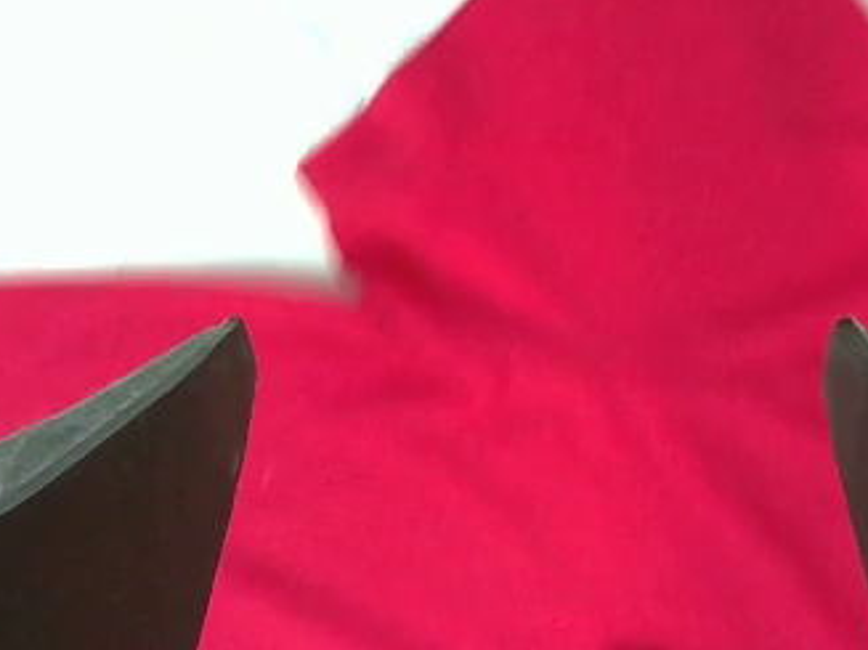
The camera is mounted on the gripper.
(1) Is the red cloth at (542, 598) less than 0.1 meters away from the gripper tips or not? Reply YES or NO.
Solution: NO
